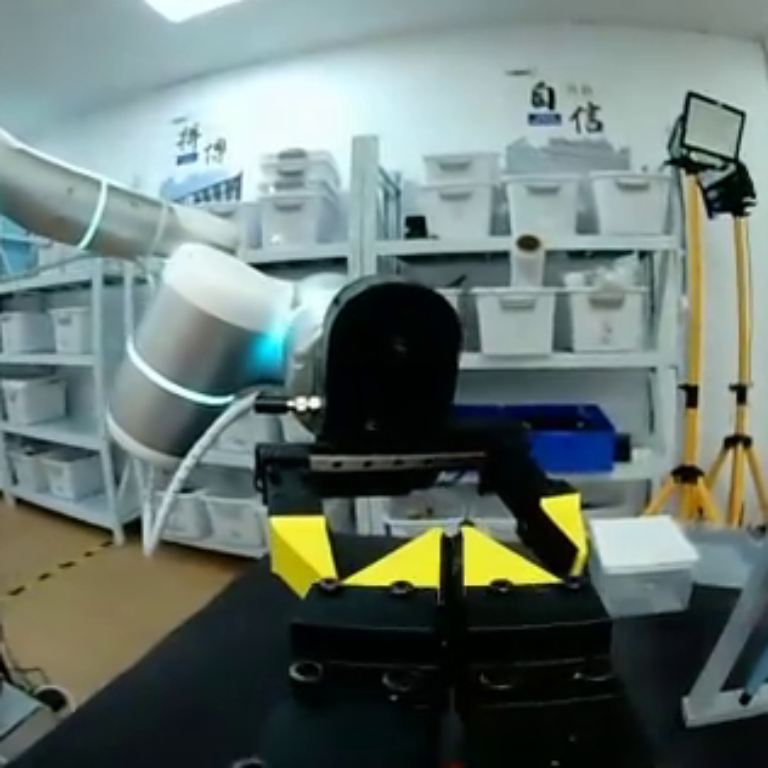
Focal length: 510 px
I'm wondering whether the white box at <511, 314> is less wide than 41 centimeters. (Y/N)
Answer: Y
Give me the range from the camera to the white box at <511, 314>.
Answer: I'd estimate 172.6 centimeters.
